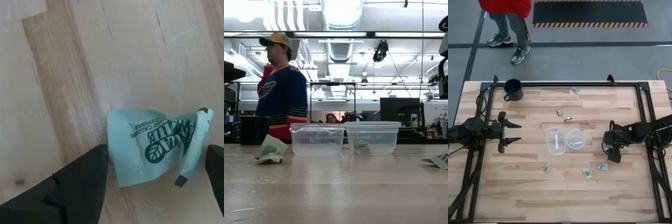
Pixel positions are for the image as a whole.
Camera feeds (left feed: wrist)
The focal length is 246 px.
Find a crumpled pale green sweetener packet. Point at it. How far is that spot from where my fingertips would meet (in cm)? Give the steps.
Where the fingertips would meet: at (164, 158), depth ≈ 10.9 cm
Crumpled pale green sweetener packet: at (158, 151), depth ≈ 10.7 cm
Ahead = object depth - fingertip depth = 10.7 - 10.9 = -0.2 cm
Right of the fingertips ≈ -0.3 cm
Down from the fingertips ≈ -0.3 cm
Total distance = √(ahead² + right² + down²) = √((-0.2)² + (-0.3)² + (-0.3)²) = 0.5 cm
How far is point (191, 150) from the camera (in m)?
0.104
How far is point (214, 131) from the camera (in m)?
0.113
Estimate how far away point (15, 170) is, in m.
0.120
